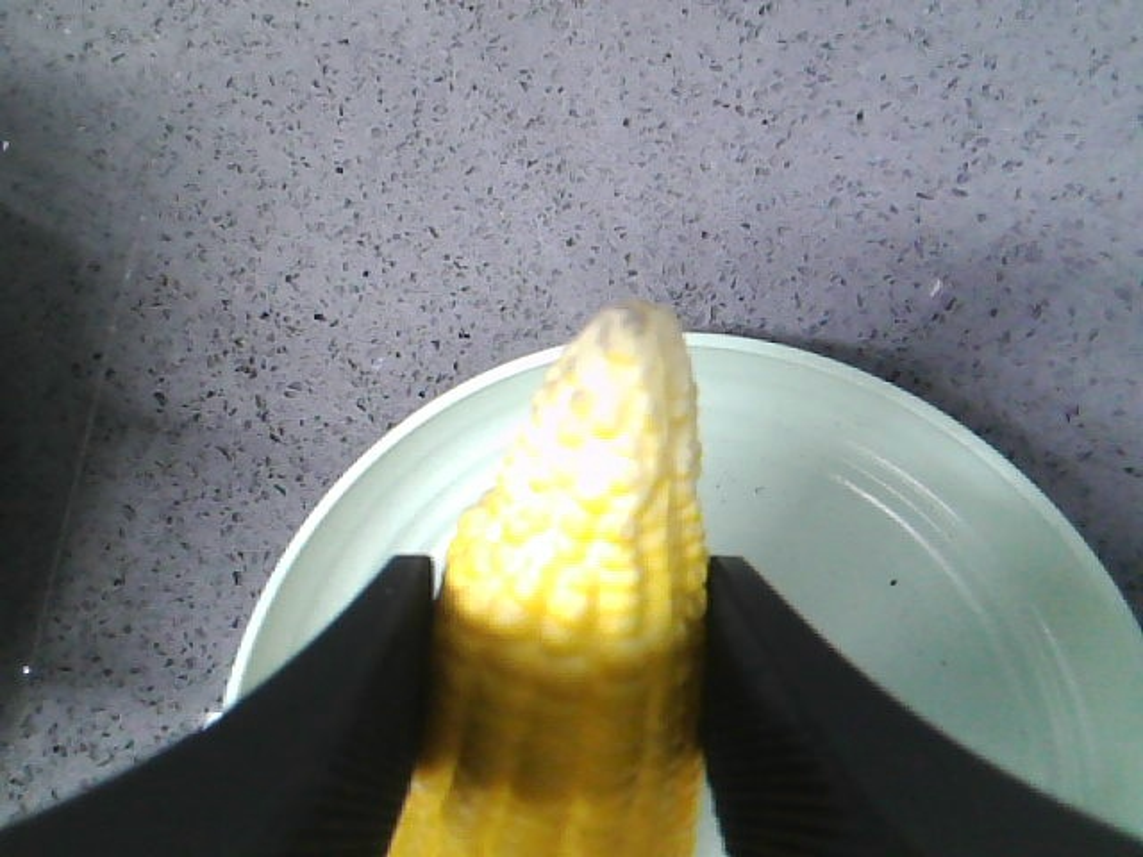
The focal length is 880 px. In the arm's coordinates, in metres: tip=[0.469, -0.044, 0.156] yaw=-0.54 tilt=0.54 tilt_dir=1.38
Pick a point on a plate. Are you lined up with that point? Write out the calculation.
Plate: pixel (906, 540)
Spot straight below the gripper: (571, 621)
Error right in the picture ≈ 0.060 m
Error up in the picture ≈ 0.011 m
Picture right, in the arm's axes = (cos(yaw), sin(yaw)) = (cos(-0.54), sin(-0.54)) = (0.858, -0.514)
Picture up, in the arm's axes = (-sin(yaw), cos(yaw)) = (0.514, 0.858)
Move = error right · picture right + error up · picture up = 0.060 · (0.858, -0.514) + 0.011 · (0.514, 0.858) = (0.057, -0.021) m
Target = tip + move = (0.469, -0.044) + (0.057, -0.021) = (0.526, -0.065) m
Length of the move = √(0.057² + (-0.021)²) = 0.061 m
Lined up (within 0.02 m)? 0.061 ≥ 0.02, so no
